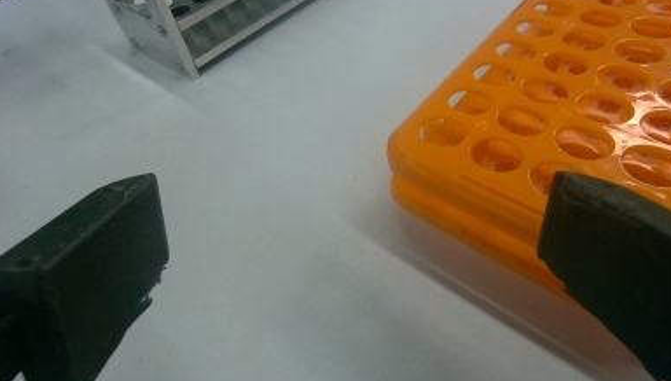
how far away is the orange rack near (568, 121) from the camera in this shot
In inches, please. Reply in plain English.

Along the camera's viewing axis, the orange rack near (568, 121) is 5.9 inches out.

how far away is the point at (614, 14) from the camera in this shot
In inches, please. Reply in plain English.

Along the camera's viewing axis, the point at (614, 14) is 7.5 inches out.

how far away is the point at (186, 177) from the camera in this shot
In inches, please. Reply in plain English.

Along the camera's viewing axis, the point at (186, 177) is 8.7 inches out.

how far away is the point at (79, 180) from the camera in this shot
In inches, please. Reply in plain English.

Along the camera's viewing axis, the point at (79, 180) is 9.0 inches out.

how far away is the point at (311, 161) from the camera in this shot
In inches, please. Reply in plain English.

Along the camera's viewing axis, the point at (311, 161) is 8.6 inches out.

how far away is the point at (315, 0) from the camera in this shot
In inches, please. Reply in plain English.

Along the camera's viewing axis, the point at (315, 0) is 13.6 inches out.

